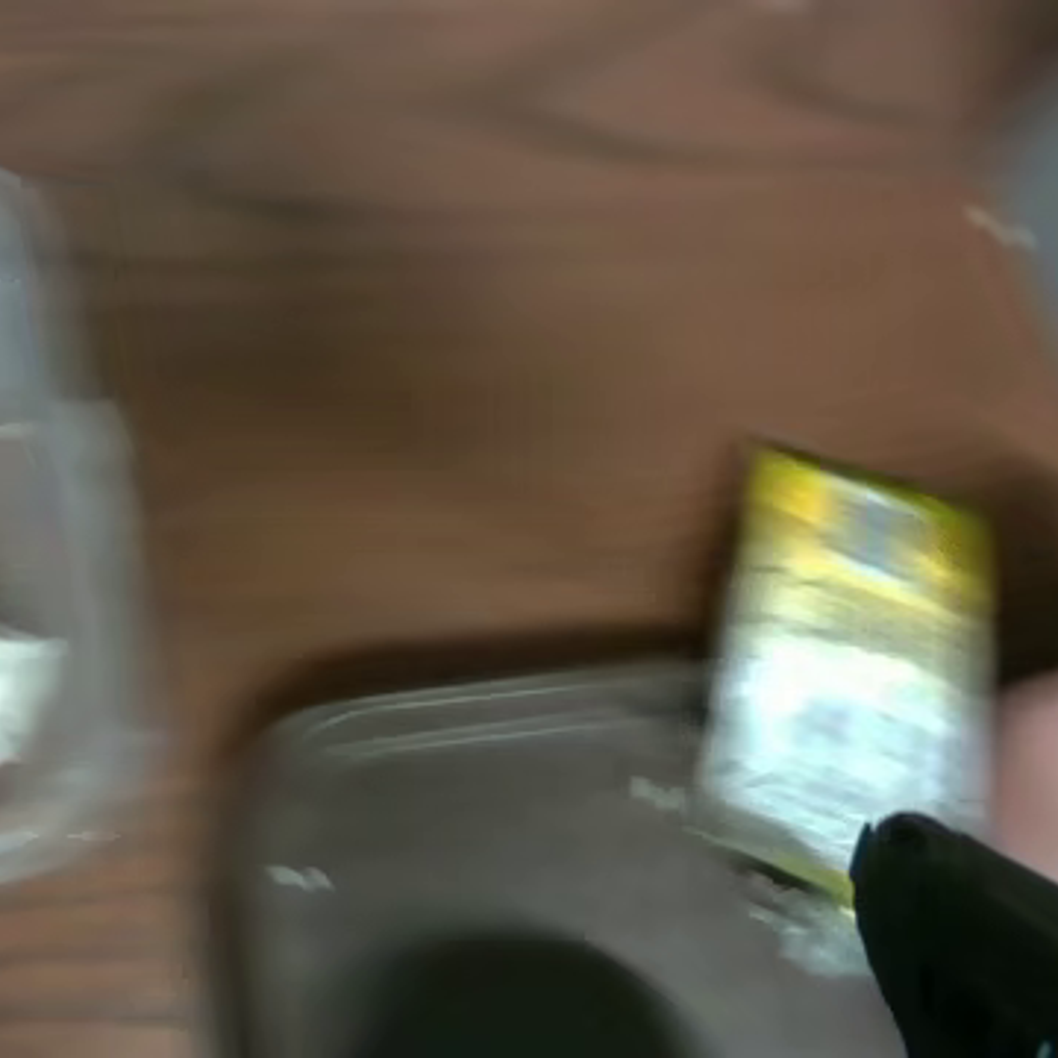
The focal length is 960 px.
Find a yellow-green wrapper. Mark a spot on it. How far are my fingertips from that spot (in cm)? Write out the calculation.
Where the fingertips would meet: at (394, 869), depth ≈ 9.5 cm
Yellow-green wrapper: at (853, 662), depth ≈ 23.3 cm
Forward = object depth - fingertip depth = 23.3 - 9.5 = 13.8 cm
Right of the fingertips ≈ 11.1 cm
Down from the fingertips ≈ -0.2 cm
Distance = √(forward² + right² + down²) = √(13.8² + 11.1² + (-0.2)²) = 17.7 cm
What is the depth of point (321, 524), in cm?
27.1
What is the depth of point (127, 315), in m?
0.281
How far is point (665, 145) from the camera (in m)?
0.305
